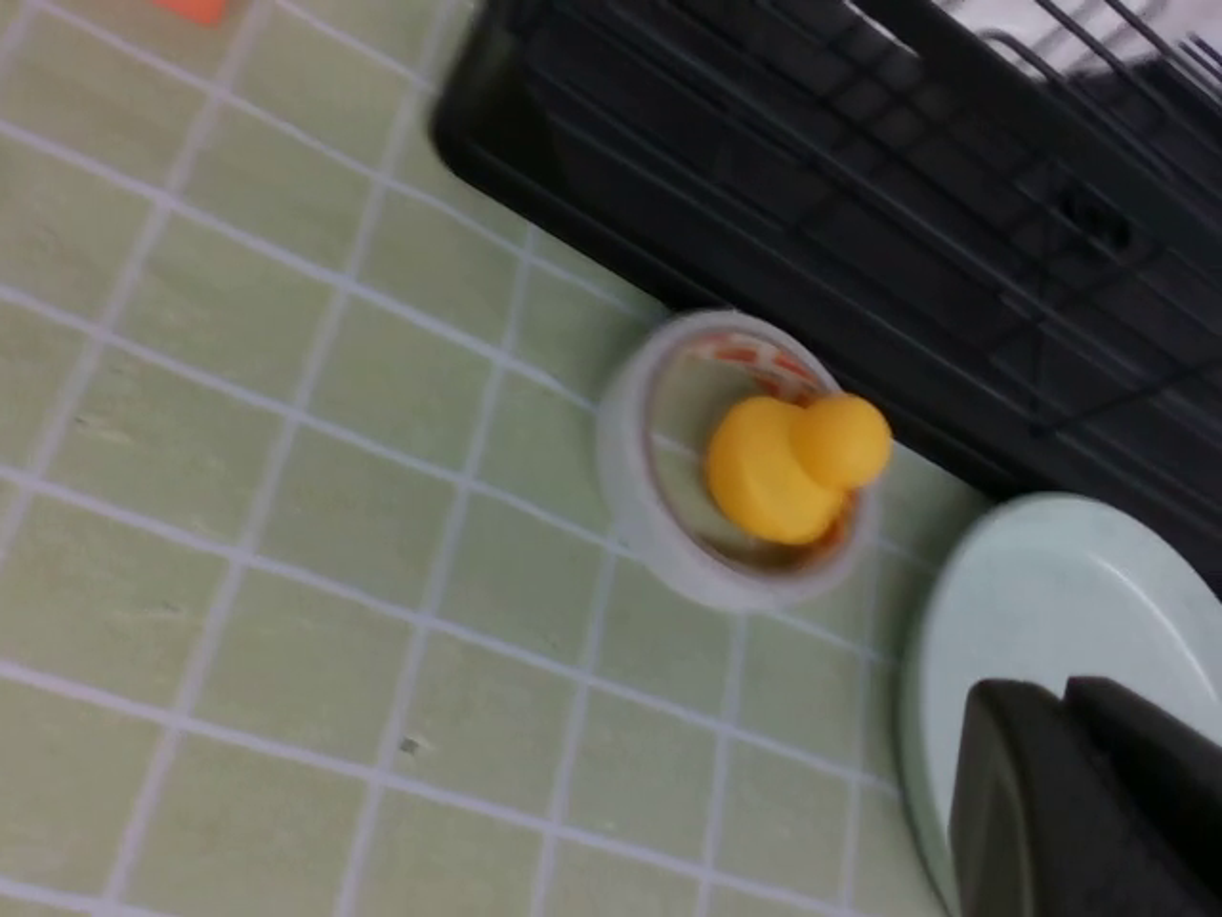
(1) I'd like to know the width of the duck. Round it.
Solution: approx. 0.05 m
(2) Of the two, the plate at (1058,591) and the duck, which is closest to the camera?
Solution: the duck
